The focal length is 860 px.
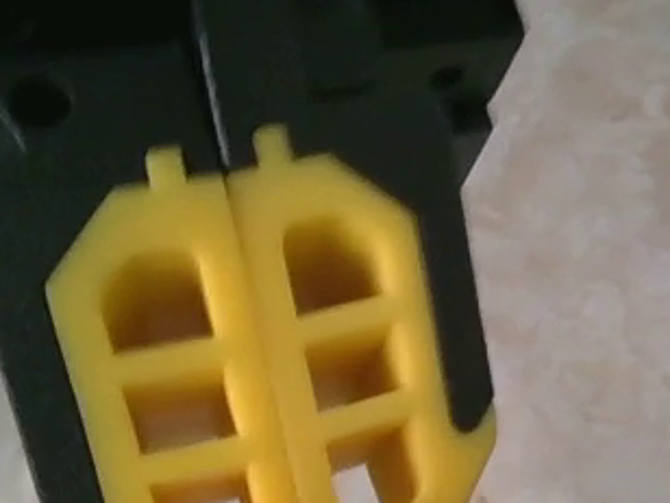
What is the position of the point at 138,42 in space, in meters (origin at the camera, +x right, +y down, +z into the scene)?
(-0.021, -0.022, 0.100)

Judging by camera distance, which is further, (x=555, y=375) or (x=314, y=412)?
(x=555, y=375)

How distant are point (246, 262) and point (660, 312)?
0.387 meters

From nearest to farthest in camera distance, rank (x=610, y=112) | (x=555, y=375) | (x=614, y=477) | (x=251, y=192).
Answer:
(x=251, y=192), (x=614, y=477), (x=555, y=375), (x=610, y=112)

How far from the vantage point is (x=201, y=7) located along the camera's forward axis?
0.313ft

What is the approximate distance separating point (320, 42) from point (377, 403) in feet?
0.131

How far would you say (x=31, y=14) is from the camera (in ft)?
0.322

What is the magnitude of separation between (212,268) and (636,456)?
14.08 inches

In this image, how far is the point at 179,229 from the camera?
0.299 feet

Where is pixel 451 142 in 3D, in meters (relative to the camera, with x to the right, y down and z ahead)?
(0.013, -0.012, 0.098)

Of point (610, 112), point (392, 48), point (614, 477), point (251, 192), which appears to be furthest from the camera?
point (610, 112)

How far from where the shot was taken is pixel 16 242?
89mm

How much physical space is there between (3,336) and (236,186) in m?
0.027

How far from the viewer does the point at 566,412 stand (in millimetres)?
420

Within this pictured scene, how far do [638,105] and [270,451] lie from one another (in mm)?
473

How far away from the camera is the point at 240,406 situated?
3.61 inches

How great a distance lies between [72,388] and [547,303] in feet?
1.299

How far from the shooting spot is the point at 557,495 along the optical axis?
0.398m

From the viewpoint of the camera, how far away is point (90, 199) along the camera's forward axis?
9.0 centimetres

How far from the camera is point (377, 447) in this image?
4.09 inches

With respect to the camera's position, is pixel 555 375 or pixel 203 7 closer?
pixel 203 7

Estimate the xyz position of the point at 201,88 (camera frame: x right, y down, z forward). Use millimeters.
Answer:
(-14, -17, 98)

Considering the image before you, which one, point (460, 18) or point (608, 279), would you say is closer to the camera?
point (460, 18)
